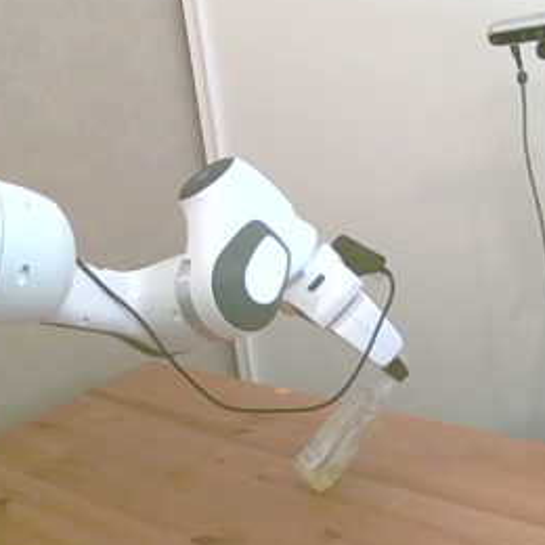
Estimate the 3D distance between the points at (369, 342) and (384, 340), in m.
0.02
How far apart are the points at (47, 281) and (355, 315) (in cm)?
32.8
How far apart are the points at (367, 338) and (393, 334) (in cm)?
2.7
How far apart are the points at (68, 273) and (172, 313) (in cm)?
17.6
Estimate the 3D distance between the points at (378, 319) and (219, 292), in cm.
17.6
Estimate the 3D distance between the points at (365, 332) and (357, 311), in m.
0.02
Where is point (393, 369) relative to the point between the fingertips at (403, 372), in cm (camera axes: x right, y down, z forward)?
-1.5, -0.5, -2.0
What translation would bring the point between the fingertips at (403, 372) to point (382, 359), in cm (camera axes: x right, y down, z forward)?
-4.3, -3.0, -13.8
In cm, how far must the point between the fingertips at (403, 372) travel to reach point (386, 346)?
15.2
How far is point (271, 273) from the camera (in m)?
0.77
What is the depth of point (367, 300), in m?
0.82
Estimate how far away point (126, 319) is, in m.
0.80
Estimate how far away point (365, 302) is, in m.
0.82
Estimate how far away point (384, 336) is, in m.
0.83
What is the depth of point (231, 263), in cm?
74.7
